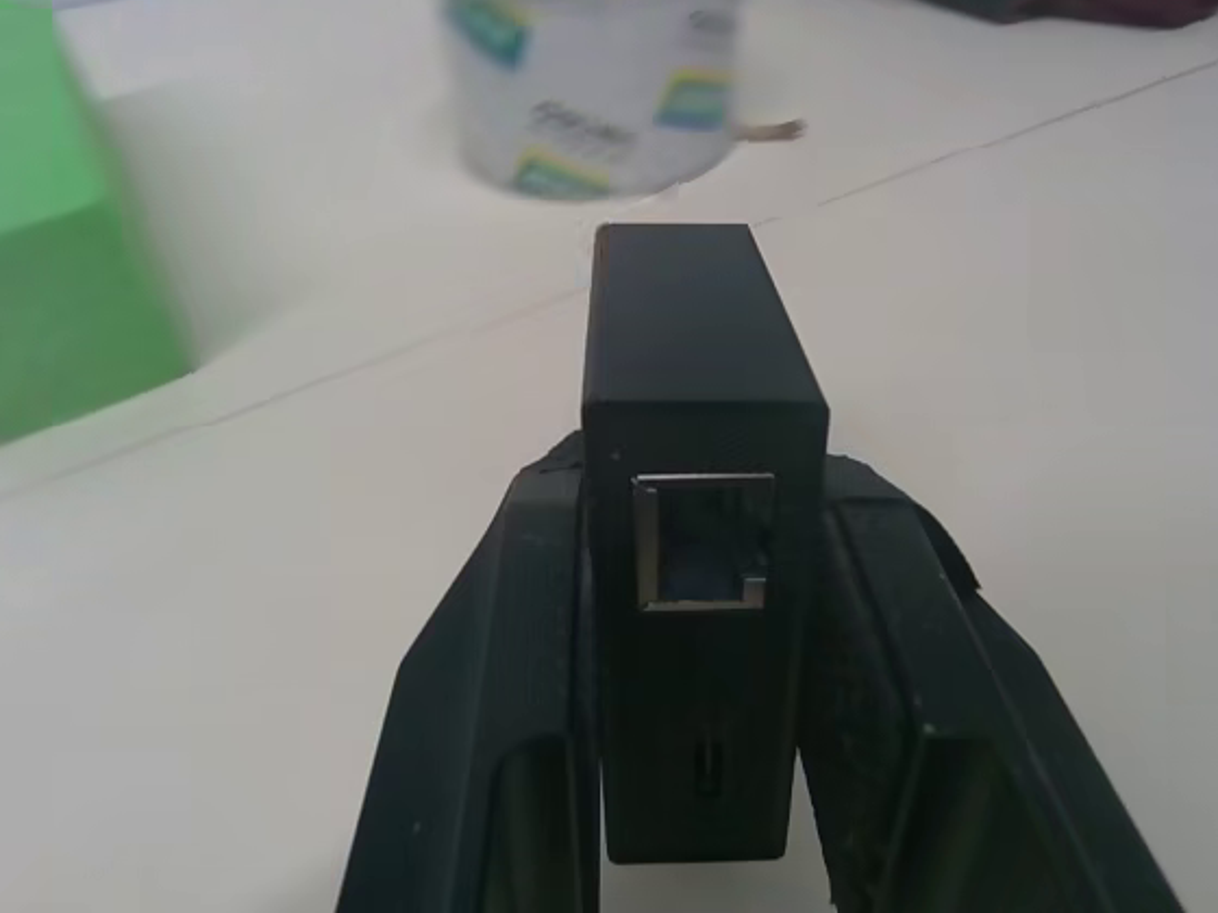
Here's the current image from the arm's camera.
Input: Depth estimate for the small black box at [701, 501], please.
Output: 70 mm
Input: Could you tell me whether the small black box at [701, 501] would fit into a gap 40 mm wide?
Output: yep
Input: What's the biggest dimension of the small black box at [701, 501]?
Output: 68 mm
